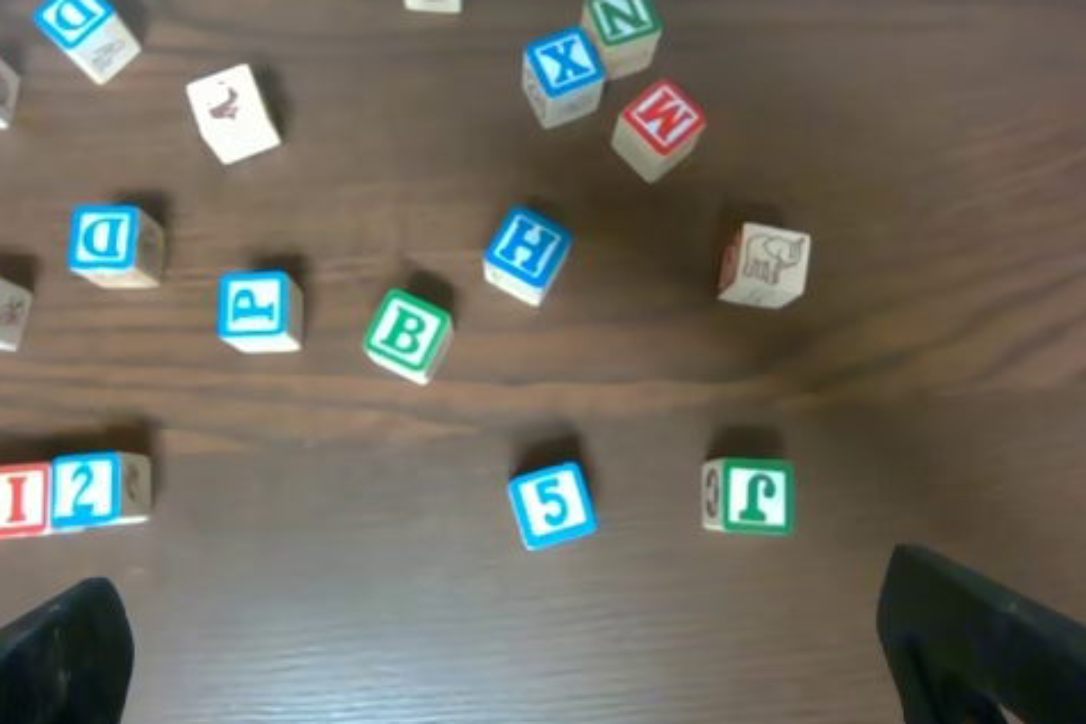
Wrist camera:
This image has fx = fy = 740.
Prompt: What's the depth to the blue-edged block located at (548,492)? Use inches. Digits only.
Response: 12.2

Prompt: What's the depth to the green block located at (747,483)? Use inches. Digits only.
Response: 12.2

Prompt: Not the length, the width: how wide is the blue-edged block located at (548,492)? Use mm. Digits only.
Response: 32

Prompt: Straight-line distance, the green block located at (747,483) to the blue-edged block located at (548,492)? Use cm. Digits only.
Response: 8.3

